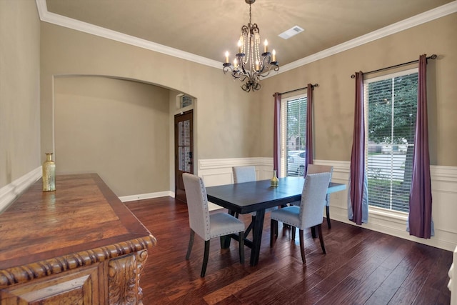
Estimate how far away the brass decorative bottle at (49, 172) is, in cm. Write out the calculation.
Edge pixels: (48, 152), (49, 191)
Physical size ≈ 28.7 cm
Apparent size = sqrt((49 - 48)^2 + (191 - 152)^2) = 39 px
Focal length ≈ 220 px
Depth = focal length * physical size / apparent size = 220 * 28.7 / 39 = 161.9 cm
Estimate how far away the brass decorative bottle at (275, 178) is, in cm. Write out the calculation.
Edge pixels: (275, 169), (273, 187)
Physical size ≈ 24.3 cm
Apparent size = sqrt((275 - 273)^2 + (187 - 169)^2) = 18 px
Depth = focal length * physical size / apparent size = 220 * 24.3 / 18 = 297.0 cm
